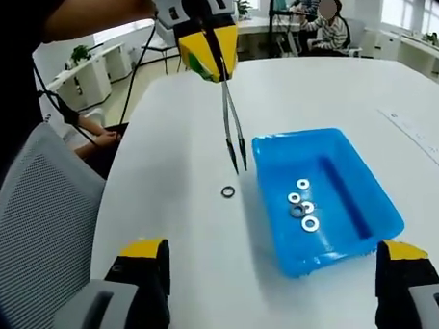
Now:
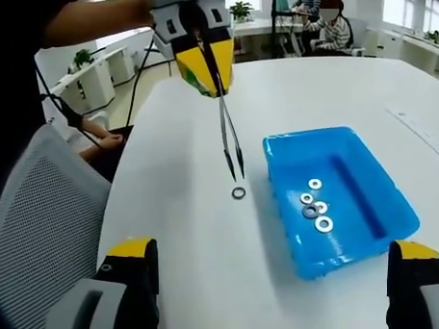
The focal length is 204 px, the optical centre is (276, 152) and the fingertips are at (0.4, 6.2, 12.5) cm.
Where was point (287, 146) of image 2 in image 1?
[276, 147]
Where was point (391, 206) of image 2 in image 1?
[376, 207]
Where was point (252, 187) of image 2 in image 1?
[241, 186]
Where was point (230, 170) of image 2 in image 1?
[232, 160]
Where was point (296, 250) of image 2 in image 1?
[282, 249]
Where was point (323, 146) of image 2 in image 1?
[313, 147]
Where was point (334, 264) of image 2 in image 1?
[317, 262]
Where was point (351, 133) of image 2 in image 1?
[341, 134]
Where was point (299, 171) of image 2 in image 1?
[288, 171]
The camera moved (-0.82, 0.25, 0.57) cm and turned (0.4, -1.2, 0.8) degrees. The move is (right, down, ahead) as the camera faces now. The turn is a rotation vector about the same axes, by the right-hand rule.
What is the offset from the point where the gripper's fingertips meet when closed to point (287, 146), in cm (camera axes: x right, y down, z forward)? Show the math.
In image 1: (276, 147)
Lens distortion: small
Without the rotation = (276, 147) rotated by (-0.4, 1.2, -0.8) degrees = (280, 148)
Parallax in x = 280 - 287 = -7 px, too small to triangulate
Depth ≈ 26.2 cm
Right of the camera = (x - centre x) * depth / focal length = (287 - 276) * 26.2 / 204 = 1.4 cm
Down from the camera = (y - centre y) * depth / focal length = (146 - 152) * 26.2 / 204 = -0.8 cm
From the fingertips = (right, down, depth) - fingertips = (1.4, -0.8, 26.2) - (0.4, 6.2, 12.5) = (1.0, -7.0, 13.7) cm
Between the fingers? no
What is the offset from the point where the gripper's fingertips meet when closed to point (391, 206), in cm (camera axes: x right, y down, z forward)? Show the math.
In image 1: (376, 207)
Lens distortion: too large to triangulate
Depth ≈ 18.7 cm
Right of the camera ≈ 12.3 cm
Down from the camera ≈ 5.8 cm
From the fingertips = (right, down, depth) - fingertips = (12.3, 5.8, 18.7) - (0.4, 6.2, 12.5) = (11.9, -0.4, 6.2) cm
Between the fingers? no
